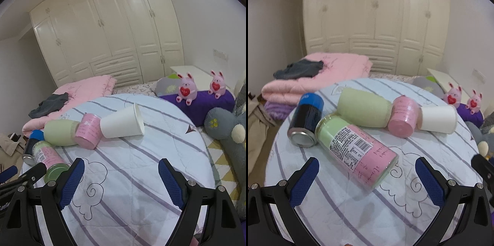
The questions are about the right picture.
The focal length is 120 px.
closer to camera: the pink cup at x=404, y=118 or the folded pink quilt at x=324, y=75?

The pink cup

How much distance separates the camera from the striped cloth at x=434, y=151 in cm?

22.4 cm

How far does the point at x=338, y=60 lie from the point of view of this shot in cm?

106.1 cm

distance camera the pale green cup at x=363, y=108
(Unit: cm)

22.3 cm

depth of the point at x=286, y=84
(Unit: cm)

70.9 cm

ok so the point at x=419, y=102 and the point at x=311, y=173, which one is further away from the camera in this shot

The point at x=419, y=102

